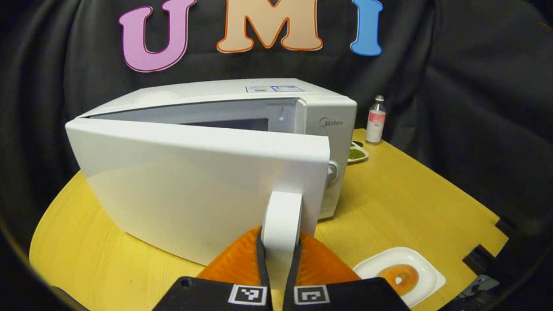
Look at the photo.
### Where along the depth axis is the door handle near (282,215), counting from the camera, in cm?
Approx. 12.3 cm

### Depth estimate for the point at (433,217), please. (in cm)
Approx. 32.5 cm

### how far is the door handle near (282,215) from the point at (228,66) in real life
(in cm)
Approx. 58.3 cm

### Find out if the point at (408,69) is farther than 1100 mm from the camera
No

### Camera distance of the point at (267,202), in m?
Approx. 0.147 m

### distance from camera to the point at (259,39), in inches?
Approx. 20.6 in

